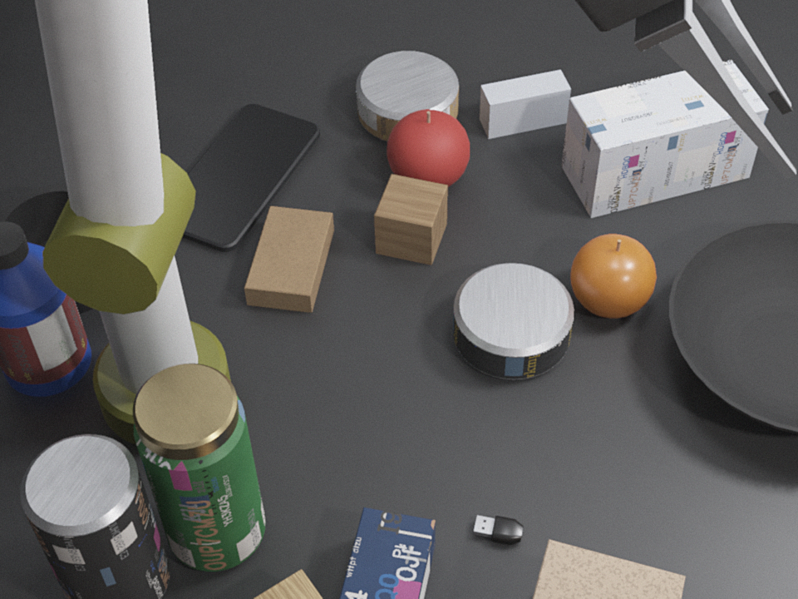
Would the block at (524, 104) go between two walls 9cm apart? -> yes
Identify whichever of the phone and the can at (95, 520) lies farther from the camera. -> phone
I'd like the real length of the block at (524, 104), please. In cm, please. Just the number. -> 7.5
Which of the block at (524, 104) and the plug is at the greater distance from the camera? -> block
